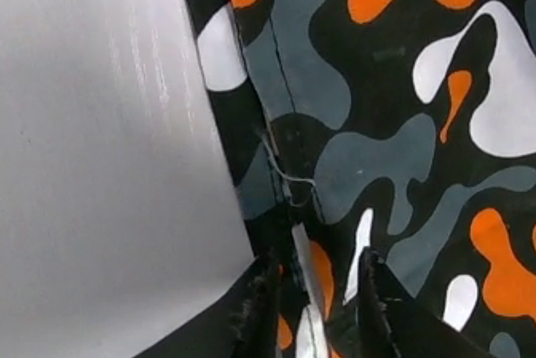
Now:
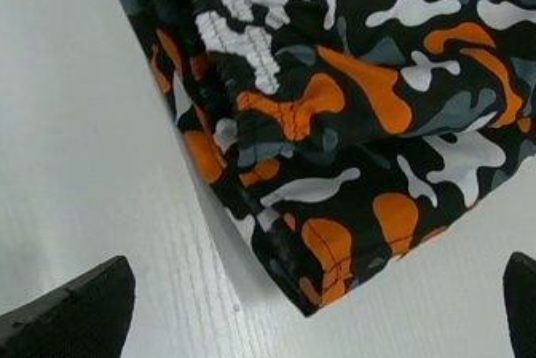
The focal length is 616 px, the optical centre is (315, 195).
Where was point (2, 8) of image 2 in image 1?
[35, 245]
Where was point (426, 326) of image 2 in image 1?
out of view
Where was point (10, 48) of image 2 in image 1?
[48, 323]
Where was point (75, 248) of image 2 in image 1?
out of view
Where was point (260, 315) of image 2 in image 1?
out of view
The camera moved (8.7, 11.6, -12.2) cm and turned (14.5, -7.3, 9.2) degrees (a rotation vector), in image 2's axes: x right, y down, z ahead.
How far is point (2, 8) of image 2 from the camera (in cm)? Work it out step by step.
In image 1: (35, 245)
Lens distortion: small
Corrected for the turn = (35, 245) rotated by (-14.5, 7.3, -9.2) degrees = (135, 442)
Disparity in y = 442 - 8 = 434 px
Pixels from centre = 442 - 195 = 247 px
Depth = (focal length · move down - pixels from centre · move ahead) / disparity = (616 · 11.6 - 247 · (-12.2)) / 434 = (7145.6 - (-3013.4)) / 434 = 10159 / 434 = 23.4 cm
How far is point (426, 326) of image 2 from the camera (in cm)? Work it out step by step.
In image 1: out of view, so can't triangulate
Estimated depth ≈ 32.2 cm
